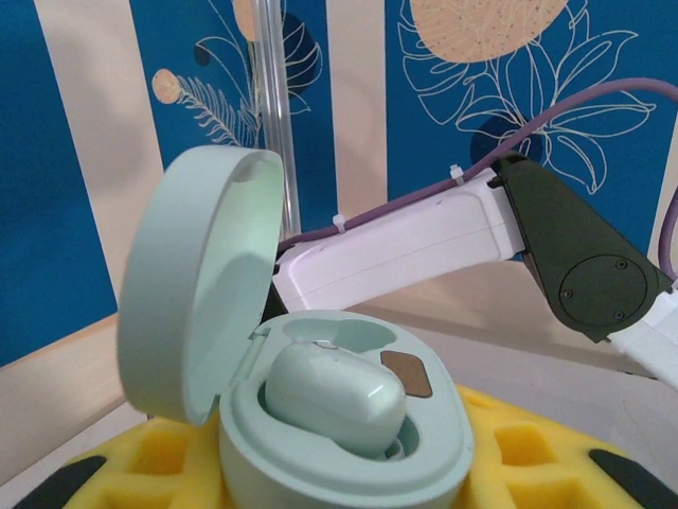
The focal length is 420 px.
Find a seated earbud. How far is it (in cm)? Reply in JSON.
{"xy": [325, 389], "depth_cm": 6.0}
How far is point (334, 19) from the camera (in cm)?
73.2
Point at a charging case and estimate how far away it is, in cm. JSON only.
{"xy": [167, 315], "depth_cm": 5.2}
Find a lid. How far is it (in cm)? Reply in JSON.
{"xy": [173, 360], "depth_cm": 5.3}
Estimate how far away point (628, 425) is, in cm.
51.3
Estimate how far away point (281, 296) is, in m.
0.316
